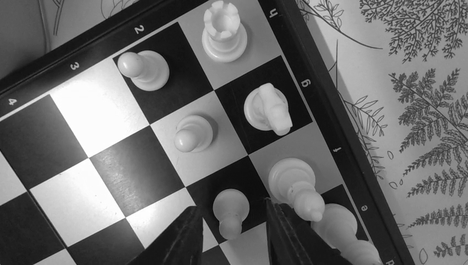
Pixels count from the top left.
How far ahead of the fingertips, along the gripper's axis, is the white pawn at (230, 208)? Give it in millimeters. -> 7 mm
